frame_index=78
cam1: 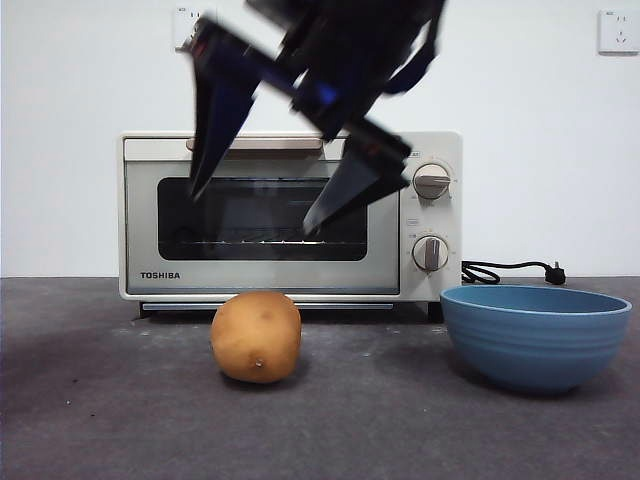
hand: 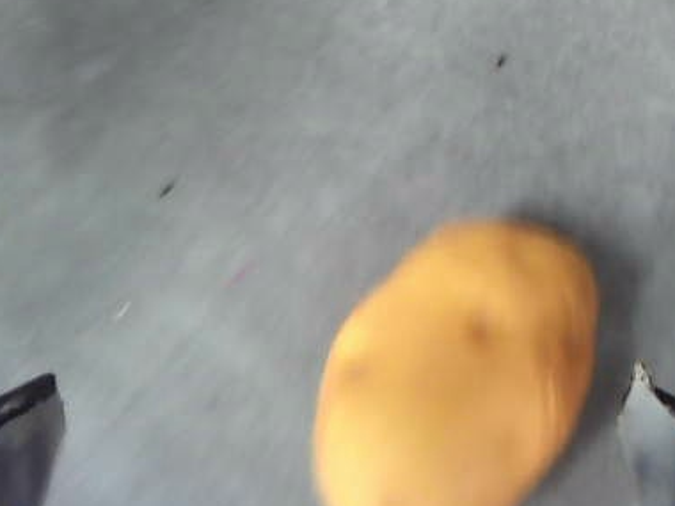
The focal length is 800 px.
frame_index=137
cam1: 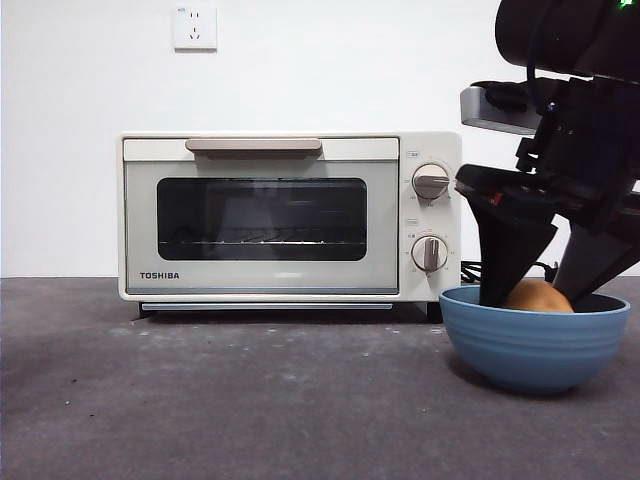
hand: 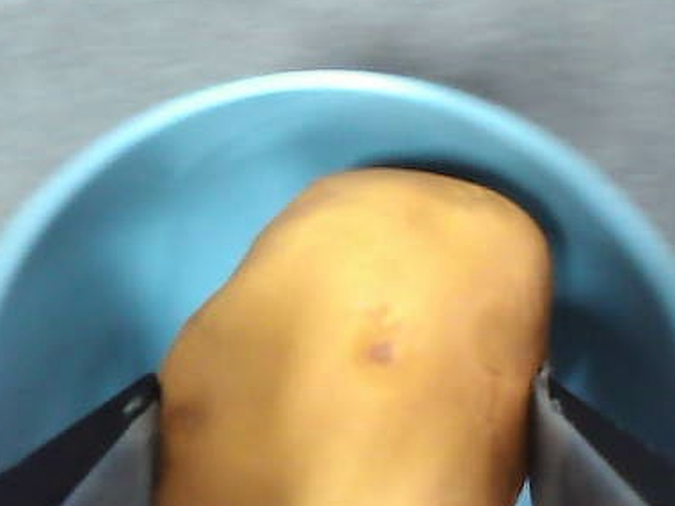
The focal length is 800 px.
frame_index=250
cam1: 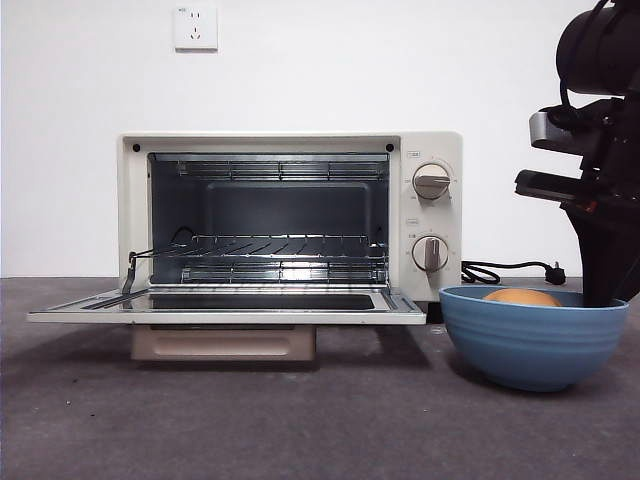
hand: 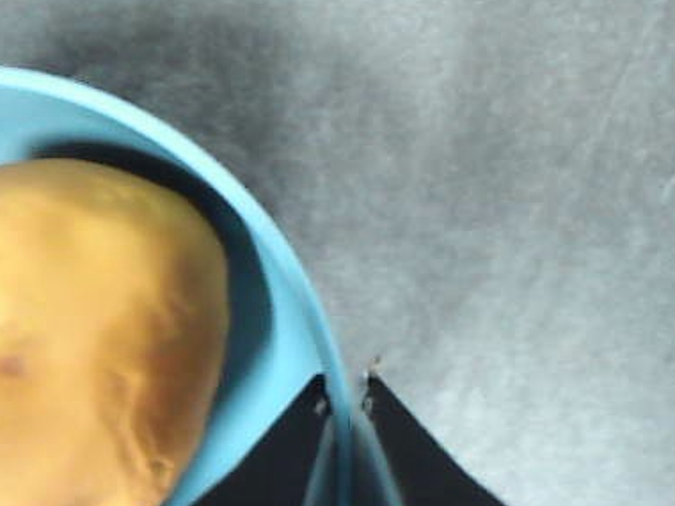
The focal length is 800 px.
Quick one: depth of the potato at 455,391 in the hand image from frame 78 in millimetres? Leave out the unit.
188

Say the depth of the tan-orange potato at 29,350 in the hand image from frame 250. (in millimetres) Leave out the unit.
123

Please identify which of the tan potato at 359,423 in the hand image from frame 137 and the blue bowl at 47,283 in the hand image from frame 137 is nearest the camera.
tan potato

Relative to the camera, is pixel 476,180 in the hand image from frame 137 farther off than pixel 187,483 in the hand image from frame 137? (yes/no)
Yes.

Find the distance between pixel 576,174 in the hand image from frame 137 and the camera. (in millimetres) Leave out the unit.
127

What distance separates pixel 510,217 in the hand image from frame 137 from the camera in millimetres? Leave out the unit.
135

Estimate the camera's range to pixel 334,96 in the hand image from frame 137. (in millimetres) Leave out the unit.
131

